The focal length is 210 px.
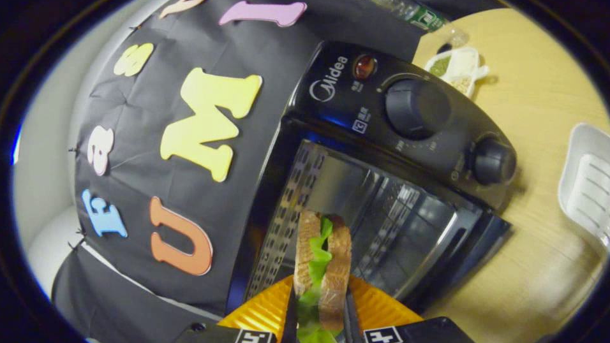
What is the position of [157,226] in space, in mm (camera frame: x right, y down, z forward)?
(-561, 213, 601)

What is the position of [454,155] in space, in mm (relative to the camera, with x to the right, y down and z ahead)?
(91, -14, 101)

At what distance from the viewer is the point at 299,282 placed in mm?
98

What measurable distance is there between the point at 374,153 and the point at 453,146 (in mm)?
54

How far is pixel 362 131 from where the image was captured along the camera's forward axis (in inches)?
3.89

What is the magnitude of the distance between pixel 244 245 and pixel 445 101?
0.524 feet

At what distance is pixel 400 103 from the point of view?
0.089 meters

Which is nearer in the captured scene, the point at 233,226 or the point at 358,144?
the point at 358,144

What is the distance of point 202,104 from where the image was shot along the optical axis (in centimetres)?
53.8

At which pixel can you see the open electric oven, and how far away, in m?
(391,171), 0.109 m

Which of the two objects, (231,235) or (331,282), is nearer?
(331,282)

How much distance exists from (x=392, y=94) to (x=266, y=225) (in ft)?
0.363

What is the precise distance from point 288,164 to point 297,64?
0.514m

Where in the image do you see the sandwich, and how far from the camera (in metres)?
(319, 273), 0.100 metres

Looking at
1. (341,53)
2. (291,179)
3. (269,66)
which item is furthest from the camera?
(269,66)

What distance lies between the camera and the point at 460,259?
0.400ft

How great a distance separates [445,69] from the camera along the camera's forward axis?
261mm

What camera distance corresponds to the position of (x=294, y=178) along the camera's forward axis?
0.119m

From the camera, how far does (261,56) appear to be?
1.624ft
